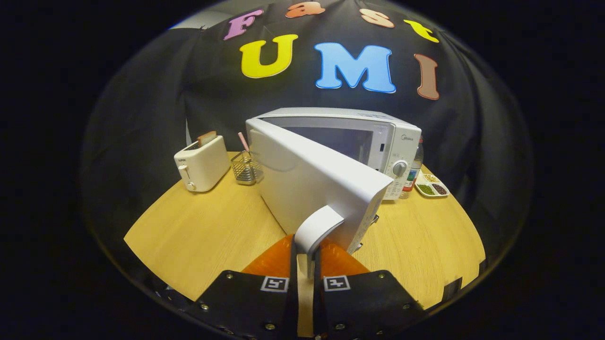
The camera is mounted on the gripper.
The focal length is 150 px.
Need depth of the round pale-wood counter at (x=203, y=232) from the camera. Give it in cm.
30.0 cm
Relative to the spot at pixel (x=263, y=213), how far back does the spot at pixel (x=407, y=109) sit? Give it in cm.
14.1 cm
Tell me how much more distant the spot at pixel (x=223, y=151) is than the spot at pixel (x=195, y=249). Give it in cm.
29.1 cm
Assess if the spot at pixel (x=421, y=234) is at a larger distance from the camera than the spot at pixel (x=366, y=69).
no
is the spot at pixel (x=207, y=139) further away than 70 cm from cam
no
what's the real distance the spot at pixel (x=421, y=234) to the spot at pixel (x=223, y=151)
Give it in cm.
71.8 cm
